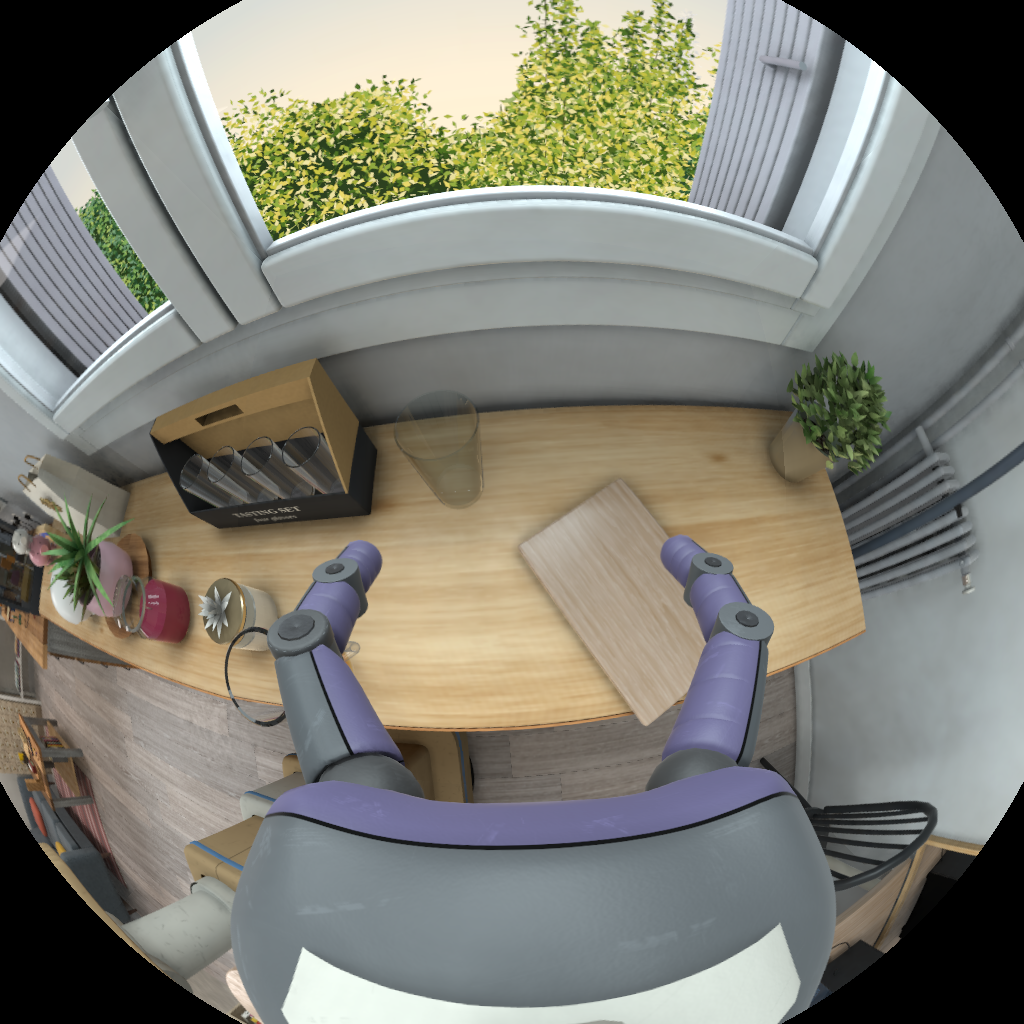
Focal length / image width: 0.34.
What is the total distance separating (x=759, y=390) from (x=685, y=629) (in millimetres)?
417

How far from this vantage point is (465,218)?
7.32 inches

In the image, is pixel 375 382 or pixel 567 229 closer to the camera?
pixel 567 229

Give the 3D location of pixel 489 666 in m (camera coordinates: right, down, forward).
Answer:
(-0.025, 0.171, 0.360)

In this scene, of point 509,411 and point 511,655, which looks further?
point 509,411

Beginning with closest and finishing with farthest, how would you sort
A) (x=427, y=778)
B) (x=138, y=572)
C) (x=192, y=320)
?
(x=192, y=320) < (x=138, y=572) < (x=427, y=778)

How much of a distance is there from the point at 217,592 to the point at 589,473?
19.68 inches

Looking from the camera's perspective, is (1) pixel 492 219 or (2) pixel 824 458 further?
(2) pixel 824 458

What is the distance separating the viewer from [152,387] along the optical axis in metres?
0.288

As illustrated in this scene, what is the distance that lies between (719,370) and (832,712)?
135.1cm

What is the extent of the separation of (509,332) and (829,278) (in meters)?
0.372

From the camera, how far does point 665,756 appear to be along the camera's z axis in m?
0.053

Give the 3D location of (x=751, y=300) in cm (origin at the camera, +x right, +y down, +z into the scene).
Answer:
(27.8, -24.5, 28.4)

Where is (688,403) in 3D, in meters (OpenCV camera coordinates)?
(0.289, -0.178, 0.502)

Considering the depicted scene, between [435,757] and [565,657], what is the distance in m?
0.783

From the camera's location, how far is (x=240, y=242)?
153mm

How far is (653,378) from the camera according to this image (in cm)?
44.8

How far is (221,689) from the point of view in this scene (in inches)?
13.33

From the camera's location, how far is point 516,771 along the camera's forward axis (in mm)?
969

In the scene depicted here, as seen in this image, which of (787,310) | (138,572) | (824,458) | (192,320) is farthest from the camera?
(138,572)

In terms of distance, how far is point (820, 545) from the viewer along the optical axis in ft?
1.279

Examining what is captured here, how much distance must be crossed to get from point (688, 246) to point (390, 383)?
0.383 m

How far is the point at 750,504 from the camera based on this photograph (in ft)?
1.374
